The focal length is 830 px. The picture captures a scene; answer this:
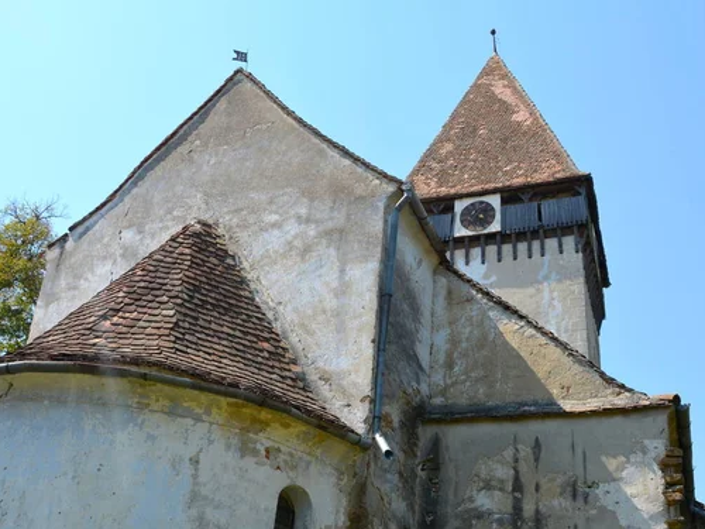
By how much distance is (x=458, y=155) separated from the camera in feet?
78.8

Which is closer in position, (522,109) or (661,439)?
(661,439)

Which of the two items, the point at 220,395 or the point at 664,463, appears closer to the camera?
the point at 220,395

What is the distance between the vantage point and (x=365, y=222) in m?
10.5

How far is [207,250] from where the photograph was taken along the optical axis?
35.1 feet

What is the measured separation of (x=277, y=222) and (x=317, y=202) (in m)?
0.61

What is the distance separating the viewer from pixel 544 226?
68.9ft

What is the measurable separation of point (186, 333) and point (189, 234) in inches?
94.8

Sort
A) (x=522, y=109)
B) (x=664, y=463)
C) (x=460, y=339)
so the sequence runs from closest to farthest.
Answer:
(x=664, y=463) → (x=460, y=339) → (x=522, y=109)

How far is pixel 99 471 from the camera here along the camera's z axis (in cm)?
761

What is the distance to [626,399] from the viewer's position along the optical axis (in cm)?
1020

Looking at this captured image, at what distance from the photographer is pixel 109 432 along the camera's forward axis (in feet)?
25.5

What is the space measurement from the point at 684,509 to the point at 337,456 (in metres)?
4.30

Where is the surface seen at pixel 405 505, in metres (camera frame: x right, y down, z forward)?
(0.63, 2.88, 9.90)

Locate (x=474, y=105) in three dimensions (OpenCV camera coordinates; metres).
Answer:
(3.85, -5.04, 26.12)

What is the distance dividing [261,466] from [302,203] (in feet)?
13.0

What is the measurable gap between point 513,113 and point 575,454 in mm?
16575

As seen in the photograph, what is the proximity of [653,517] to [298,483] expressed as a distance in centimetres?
420

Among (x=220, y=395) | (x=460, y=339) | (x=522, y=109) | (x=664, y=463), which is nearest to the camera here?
(x=220, y=395)

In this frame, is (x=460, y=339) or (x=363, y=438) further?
(x=460, y=339)

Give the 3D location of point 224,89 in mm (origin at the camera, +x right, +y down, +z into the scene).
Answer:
(-1957, -2682, 12734)

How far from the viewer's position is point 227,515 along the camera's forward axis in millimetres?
7795

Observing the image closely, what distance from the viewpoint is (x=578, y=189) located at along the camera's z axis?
21.1m
